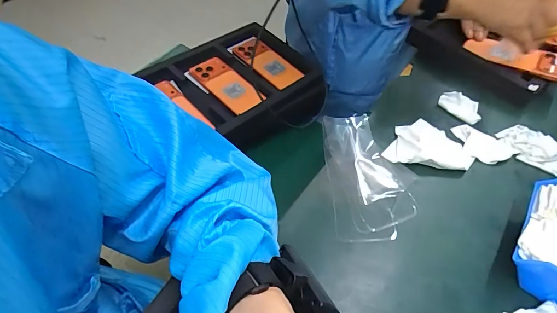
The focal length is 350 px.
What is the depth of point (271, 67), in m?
0.744
